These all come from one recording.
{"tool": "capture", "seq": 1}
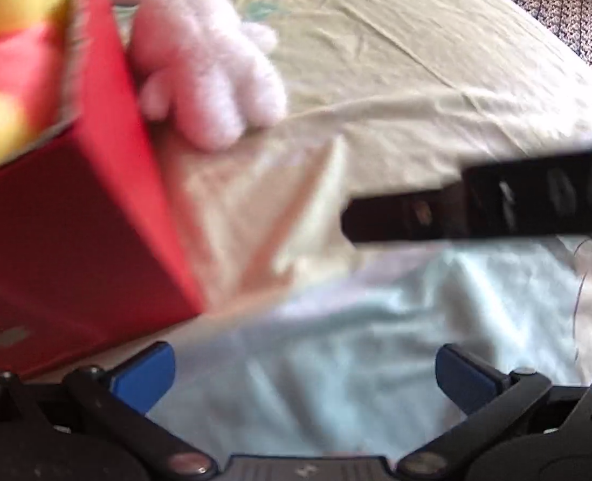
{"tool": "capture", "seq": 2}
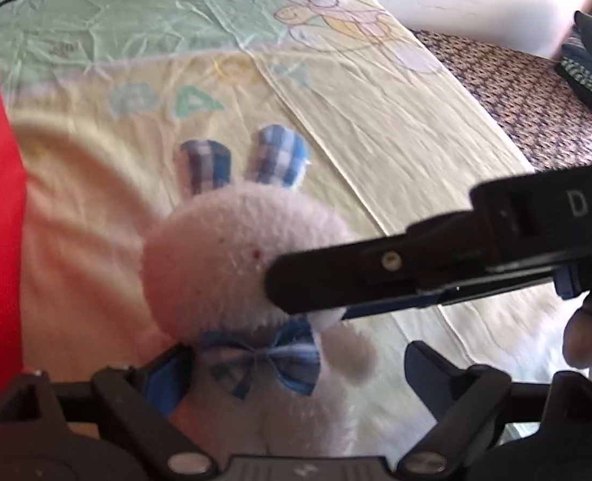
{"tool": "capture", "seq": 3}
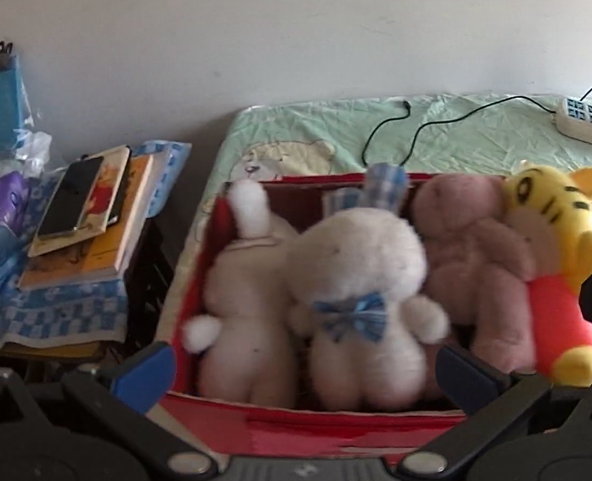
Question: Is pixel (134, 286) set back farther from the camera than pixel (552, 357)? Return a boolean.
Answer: true

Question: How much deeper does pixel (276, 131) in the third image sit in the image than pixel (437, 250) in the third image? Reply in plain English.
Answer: The depth of pixel (276, 131) in the third image minus the depth of pixel (437, 250) in the third image comes out to 38.4 cm.

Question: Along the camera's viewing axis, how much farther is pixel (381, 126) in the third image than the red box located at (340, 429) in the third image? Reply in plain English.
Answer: How much farther pixel (381, 126) in the third image is than the red box located at (340, 429) in the third image from the camera: 40.5 cm.

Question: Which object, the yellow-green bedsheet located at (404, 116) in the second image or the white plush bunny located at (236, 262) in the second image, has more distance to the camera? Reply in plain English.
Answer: Between the yellow-green bedsheet located at (404, 116) in the second image and the white plush bunny located at (236, 262) in the second image, the object deeper in the scene is the yellow-green bedsheet.

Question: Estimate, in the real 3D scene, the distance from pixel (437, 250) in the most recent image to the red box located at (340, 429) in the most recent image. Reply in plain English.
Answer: Between pixel (437, 250) in the most recent image and the red box located at (340, 429) in the most recent image, the distance is 12.5 cm.

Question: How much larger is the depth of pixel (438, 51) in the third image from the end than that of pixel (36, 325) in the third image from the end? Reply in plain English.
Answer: Pixel (438, 51) in the third image from the end is farther from the camera than pixel (36, 325) in the third image from the end by 15.3 cm.

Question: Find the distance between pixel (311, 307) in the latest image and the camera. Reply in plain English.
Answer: In camera coordinates, pixel (311, 307) in the latest image has a depth of 22.4 cm.

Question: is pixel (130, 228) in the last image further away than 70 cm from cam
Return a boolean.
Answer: false

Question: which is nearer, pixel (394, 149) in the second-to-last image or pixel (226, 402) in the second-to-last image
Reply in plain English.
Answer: Comparing how far pixel (394, 149) in the second-to-last image and pixel (226, 402) in the second-to-last image are from the camera, the nearer is pixel (226, 402) in the second-to-last image.

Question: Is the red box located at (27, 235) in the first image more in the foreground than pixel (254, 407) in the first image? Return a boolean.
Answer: true

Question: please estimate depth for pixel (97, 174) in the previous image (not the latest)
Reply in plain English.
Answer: Pixel (97, 174) in the previous image (not the latest) appears at a camera distance of 21.5 cm.

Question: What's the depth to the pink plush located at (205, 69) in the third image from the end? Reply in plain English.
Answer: The depth of the pink plush located at (205, 69) in the third image from the end is 20.5 cm.

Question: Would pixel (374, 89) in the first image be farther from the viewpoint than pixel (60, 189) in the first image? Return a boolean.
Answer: true

